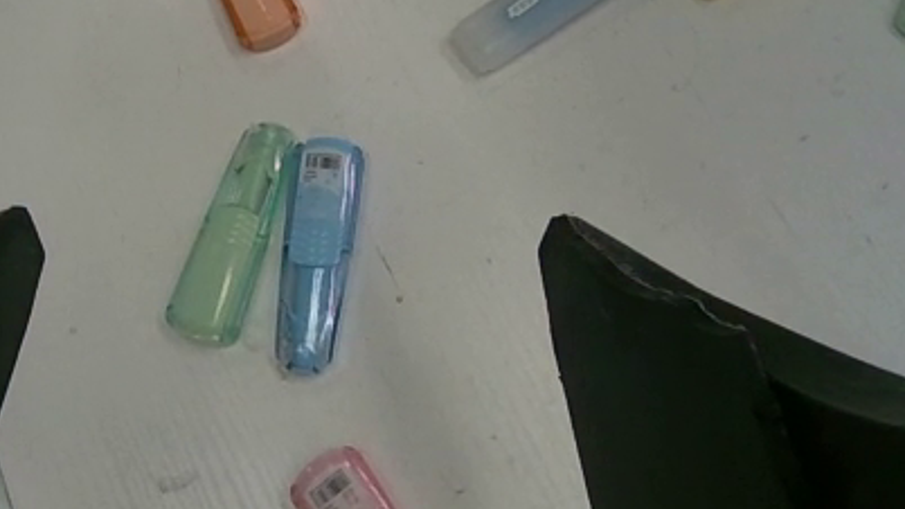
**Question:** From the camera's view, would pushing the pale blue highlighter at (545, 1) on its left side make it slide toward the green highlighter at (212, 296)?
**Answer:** No

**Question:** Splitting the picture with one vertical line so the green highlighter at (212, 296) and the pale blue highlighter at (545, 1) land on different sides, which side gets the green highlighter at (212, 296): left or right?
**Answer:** Left

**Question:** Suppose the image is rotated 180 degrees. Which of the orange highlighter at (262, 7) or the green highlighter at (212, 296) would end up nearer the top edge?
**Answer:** The green highlighter

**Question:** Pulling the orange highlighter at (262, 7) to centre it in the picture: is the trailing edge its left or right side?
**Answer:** Left

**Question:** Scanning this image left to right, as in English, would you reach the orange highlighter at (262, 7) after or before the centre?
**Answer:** Before

